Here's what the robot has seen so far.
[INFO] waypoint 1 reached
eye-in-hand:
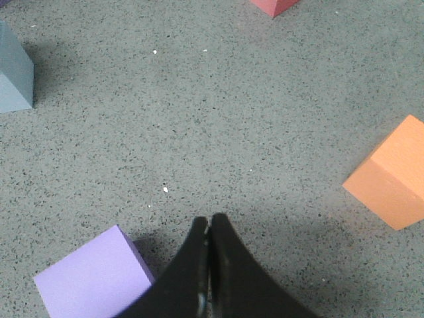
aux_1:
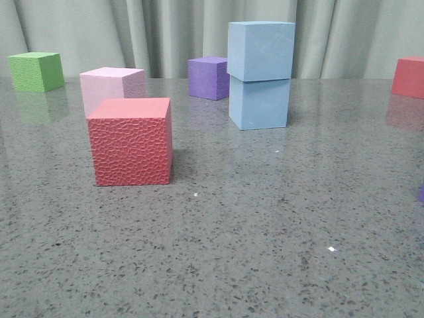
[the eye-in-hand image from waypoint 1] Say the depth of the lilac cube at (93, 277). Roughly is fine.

213 mm.

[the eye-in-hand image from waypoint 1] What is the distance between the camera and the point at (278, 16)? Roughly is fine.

409 mm.

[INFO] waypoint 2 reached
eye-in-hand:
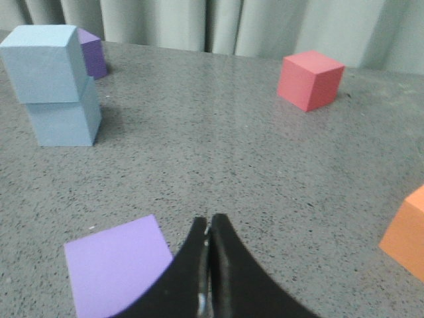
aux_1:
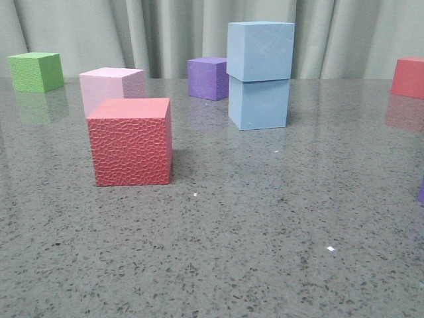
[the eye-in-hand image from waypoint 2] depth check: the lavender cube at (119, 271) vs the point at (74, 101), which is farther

The point at (74, 101).

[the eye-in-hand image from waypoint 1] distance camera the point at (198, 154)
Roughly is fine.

321 mm.

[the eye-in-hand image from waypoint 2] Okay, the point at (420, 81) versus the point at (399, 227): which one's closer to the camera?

The point at (399, 227).

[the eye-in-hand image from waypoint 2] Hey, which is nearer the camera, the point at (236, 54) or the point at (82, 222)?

The point at (82, 222).

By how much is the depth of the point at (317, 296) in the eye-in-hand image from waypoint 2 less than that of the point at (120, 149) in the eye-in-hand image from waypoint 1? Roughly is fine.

63 mm.

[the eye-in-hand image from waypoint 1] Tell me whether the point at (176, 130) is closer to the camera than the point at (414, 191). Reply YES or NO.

NO.

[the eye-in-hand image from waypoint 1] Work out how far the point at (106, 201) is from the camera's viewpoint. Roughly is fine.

297 mm.

